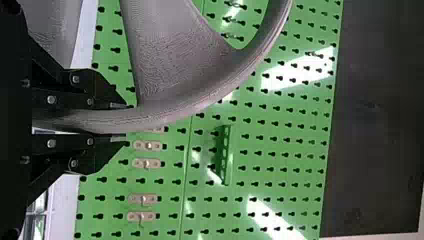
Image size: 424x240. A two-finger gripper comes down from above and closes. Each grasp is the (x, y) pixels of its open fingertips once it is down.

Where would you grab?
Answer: [[214, 165], [237, 150]]

